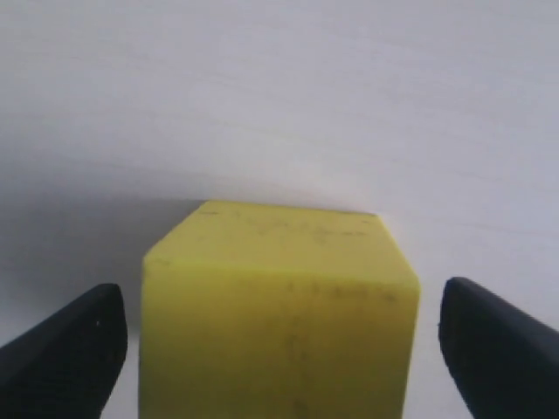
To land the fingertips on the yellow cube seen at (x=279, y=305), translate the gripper 0 cm left, 2 cm up and 2 cm back.
